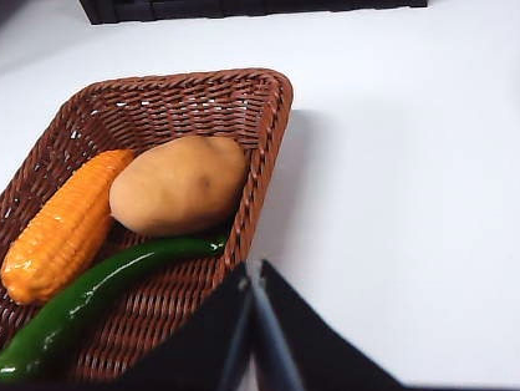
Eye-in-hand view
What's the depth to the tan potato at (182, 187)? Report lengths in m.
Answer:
Approximately 0.345m.
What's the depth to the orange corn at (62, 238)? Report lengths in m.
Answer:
Approximately 0.361m.
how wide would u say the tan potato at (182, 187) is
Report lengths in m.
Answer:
I'd say 0.083m.
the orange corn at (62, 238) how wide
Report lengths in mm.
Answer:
Somewhere near 48mm.
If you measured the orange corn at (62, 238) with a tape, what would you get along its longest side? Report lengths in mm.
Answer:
Around 129mm, longest side.
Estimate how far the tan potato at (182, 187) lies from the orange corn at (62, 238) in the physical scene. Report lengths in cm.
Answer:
8.7cm or so.
